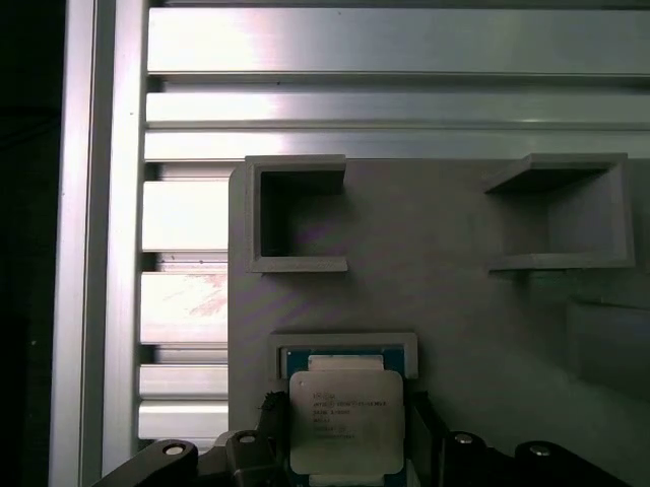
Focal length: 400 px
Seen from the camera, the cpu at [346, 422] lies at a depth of 6 in.
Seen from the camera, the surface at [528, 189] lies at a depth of 6 in.
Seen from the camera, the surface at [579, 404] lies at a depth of 7 in.
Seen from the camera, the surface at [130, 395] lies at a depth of 7 in.
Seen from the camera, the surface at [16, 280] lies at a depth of 39 in.
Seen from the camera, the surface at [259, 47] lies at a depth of 7 in.
